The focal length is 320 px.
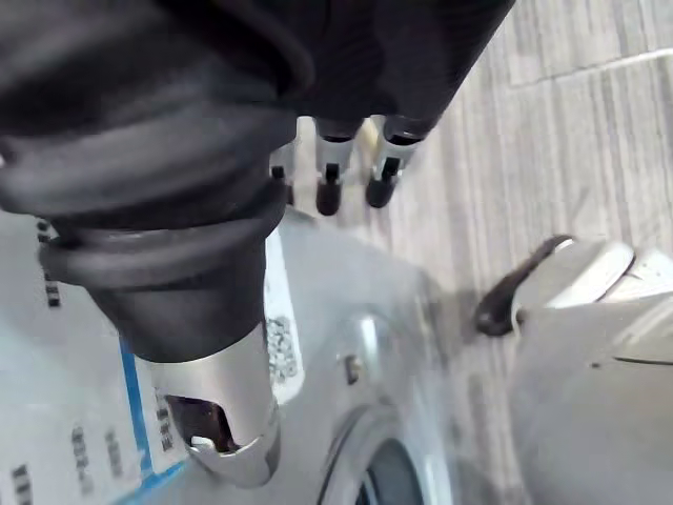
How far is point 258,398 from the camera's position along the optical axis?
0.075m

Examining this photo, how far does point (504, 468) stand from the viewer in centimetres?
56.7

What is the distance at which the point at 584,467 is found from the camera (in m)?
0.164

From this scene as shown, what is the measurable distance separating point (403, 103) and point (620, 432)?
191mm

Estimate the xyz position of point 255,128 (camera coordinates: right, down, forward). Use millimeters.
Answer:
(-12, -22, 51)

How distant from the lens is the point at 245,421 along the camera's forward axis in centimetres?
7.3

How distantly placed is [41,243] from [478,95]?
0.664 meters

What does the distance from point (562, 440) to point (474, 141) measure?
1.711 feet

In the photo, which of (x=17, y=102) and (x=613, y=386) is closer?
(x=17, y=102)

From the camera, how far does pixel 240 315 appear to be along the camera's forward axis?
64mm

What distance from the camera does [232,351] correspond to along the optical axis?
0.066 metres

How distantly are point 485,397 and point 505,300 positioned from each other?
0.598ft

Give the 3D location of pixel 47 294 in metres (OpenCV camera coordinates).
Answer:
(-0.077, 0.008, 0.087)

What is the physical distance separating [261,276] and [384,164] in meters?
0.120

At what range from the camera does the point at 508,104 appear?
0.548 m

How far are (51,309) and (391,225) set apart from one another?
23.33 inches

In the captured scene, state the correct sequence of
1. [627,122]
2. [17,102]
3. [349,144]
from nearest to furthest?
[17,102]
[349,144]
[627,122]

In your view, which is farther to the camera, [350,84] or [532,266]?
[532,266]

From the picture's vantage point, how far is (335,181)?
17.2cm

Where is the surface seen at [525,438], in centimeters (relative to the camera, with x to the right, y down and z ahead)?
(13.3, 11.6, 21.2)

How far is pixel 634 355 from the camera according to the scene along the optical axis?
18.1 centimetres

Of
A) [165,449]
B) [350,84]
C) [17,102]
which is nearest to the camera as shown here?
[17,102]

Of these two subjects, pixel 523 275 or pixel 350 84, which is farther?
pixel 523 275
